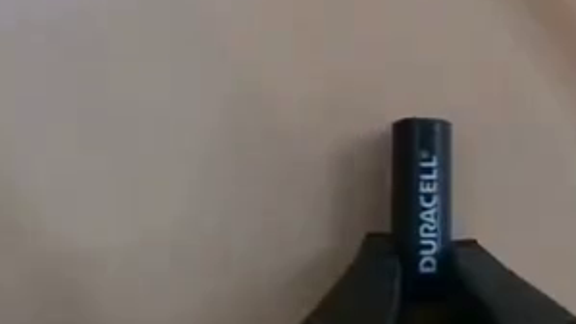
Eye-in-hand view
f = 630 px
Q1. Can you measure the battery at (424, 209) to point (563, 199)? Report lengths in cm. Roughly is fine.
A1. 3 cm

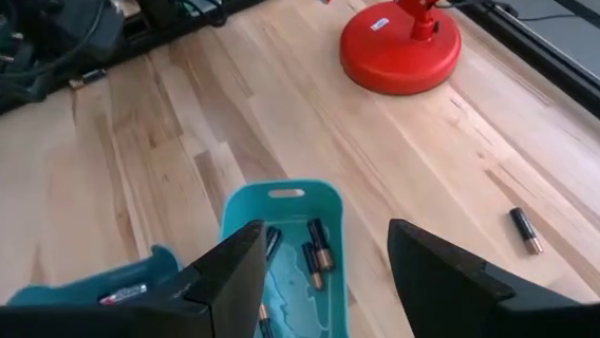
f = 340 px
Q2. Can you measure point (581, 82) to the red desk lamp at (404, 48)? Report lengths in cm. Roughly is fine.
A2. 19 cm

